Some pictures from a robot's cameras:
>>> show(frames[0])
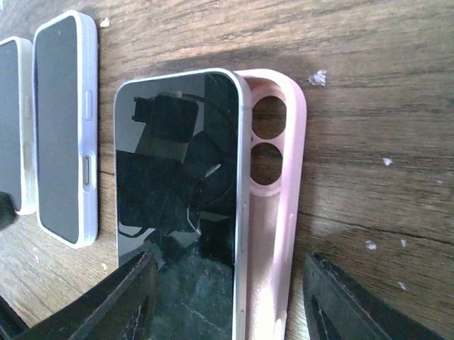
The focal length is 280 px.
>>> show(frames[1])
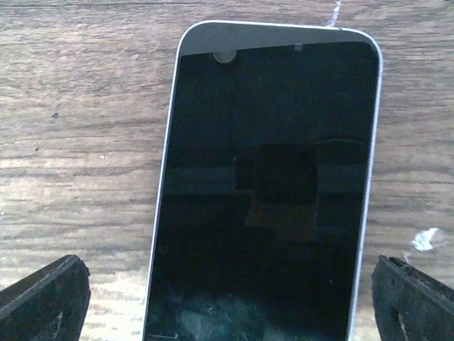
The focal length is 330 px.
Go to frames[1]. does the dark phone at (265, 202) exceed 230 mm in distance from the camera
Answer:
no
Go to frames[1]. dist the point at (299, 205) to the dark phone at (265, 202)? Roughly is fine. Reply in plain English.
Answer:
It's about 12 mm.
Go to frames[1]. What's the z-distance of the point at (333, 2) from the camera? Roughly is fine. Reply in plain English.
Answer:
Approximately 122 mm.
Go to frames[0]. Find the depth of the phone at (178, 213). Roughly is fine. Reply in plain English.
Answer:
111 mm or so.
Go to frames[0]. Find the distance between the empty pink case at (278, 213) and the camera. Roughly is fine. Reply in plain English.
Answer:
Approximately 95 mm.
